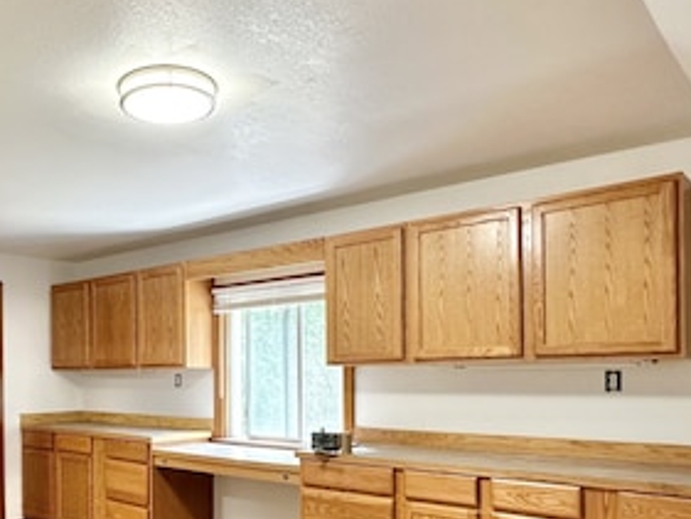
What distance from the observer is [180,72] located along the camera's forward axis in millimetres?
2354

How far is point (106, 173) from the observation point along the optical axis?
3429 millimetres

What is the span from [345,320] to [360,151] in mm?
968

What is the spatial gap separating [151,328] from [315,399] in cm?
138

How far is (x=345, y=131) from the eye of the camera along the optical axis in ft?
10.1

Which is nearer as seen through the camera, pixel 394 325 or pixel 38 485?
pixel 394 325

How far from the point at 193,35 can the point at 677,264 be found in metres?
2.11

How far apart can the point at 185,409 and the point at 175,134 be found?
2695 mm

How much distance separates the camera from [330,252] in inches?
157

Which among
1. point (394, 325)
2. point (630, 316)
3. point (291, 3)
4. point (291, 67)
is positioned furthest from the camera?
point (394, 325)

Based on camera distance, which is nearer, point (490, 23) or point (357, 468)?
point (490, 23)

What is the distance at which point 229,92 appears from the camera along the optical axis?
2.60m

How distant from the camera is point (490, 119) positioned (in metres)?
3.09

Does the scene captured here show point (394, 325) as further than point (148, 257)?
No

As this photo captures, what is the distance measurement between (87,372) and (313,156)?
350 centimetres

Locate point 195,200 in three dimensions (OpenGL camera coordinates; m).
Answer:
(-0.91, 0.34, -4.05)

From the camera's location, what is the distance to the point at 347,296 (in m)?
3.87

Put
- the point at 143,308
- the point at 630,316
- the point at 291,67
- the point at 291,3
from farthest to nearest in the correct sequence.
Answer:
the point at 143,308
the point at 630,316
the point at 291,67
the point at 291,3

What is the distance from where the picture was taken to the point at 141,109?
8.01 ft

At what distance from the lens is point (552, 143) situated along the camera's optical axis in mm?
3452

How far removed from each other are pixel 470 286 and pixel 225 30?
185 cm

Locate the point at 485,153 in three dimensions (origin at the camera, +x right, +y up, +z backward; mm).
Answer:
(617, 464, -3539)

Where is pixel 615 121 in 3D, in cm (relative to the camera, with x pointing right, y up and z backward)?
(106, 52, -321)
